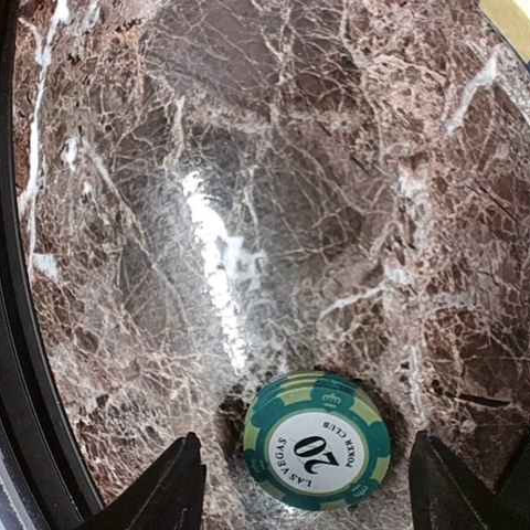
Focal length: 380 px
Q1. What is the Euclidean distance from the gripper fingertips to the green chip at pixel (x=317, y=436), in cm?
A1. 0.8 cm.

